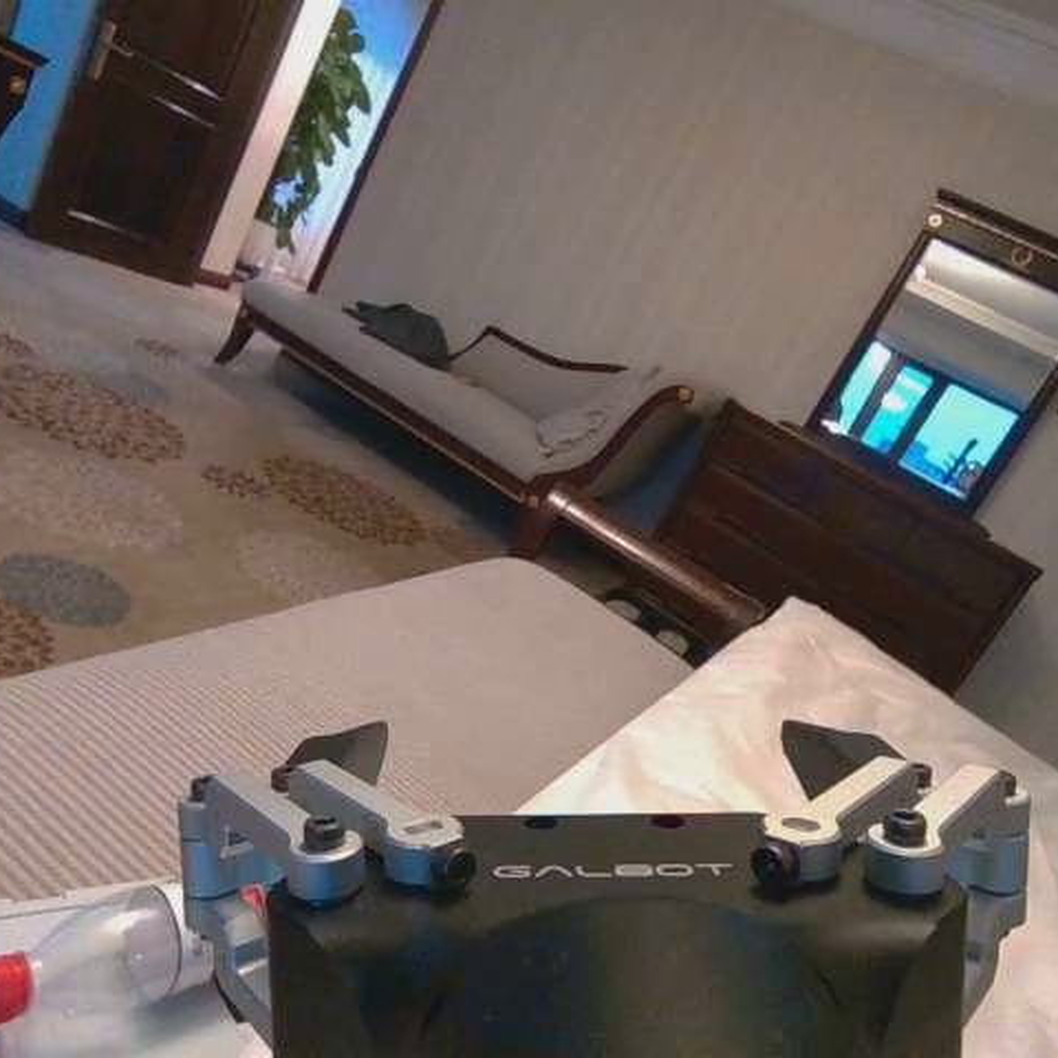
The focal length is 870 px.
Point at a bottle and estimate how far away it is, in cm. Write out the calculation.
Position in the image: (122, 953)
Edges: (66, 919), (105, 1015)
Span in pixels = sqrt((105 - 66)**2 + (1015 - 919)**2) = 104 px
Actual span ~ 5.6 cm
Depth = focal length * actual span / span in pixels = 870 * 5.6 / 104 = 46.8 cm
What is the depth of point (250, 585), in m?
2.005
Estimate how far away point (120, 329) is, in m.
3.219
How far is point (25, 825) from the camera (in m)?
0.585
